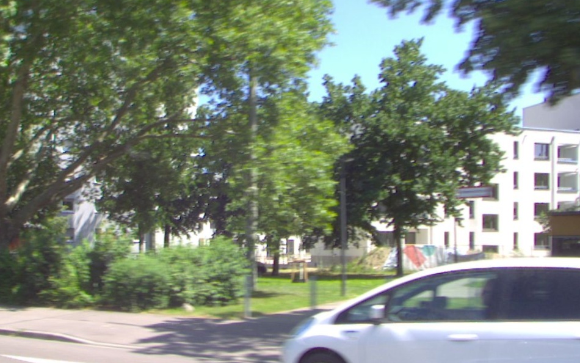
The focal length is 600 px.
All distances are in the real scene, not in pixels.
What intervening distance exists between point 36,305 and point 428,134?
79.7 ft

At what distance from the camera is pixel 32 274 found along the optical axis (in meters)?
15.1

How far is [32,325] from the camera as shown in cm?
1166

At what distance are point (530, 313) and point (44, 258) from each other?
1349 cm

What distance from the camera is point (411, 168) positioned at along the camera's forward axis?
36.3 meters

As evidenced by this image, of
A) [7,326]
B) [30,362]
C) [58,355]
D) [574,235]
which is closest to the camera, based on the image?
[30,362]

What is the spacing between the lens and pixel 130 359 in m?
8.65

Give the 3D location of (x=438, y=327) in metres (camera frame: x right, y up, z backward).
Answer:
(1.28, -1.24, -5.41)

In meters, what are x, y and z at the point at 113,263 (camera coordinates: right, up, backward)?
(-4.59, -2.01, -15.03)

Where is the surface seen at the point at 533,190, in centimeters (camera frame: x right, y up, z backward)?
(2364, -108, -6419)

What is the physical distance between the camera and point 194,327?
11.7m

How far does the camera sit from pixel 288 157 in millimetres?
18972

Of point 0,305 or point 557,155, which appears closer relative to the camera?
point 0,305

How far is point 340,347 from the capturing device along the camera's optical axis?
5.77 meters

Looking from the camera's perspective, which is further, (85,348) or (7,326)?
(7,326)

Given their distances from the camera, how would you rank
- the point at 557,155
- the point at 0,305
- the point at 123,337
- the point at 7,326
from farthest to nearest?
the point at 557,155 > the point at 0,305 > the point at 7,326 > the point at 123,337

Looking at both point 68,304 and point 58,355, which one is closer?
point 58,355

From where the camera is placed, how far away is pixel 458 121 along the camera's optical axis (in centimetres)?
3631

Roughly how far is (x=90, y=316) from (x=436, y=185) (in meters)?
25.1

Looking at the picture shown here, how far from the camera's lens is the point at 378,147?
120ft

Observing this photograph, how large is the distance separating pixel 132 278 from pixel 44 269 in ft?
10.3

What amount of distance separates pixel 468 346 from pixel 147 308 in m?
10.4

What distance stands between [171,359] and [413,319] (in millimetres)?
4483
